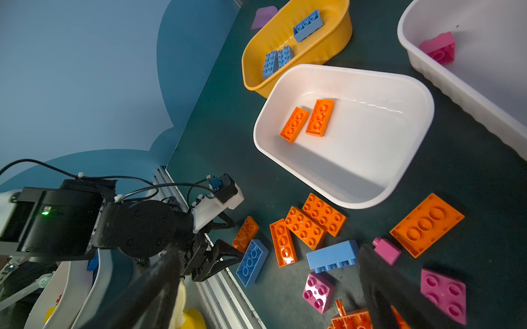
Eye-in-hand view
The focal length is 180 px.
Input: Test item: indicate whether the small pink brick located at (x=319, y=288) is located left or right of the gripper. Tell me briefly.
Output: I'd say right.
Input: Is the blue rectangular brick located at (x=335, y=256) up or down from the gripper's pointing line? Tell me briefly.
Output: You'd move down.
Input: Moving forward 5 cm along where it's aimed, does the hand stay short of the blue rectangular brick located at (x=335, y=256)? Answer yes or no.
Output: yes
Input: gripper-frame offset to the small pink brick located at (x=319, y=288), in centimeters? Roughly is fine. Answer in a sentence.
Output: Move 7 cm to the right, 17 cm down and 8 cm forward.
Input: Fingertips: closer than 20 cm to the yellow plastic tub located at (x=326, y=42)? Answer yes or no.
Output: no
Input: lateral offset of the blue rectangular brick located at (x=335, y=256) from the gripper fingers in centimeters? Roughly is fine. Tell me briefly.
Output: Roughly 9 cm to the right.
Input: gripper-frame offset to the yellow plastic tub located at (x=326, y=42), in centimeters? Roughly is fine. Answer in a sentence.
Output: It's 11 cm to the right, 10 cm up and 32 cm forward in the gripper's frame.
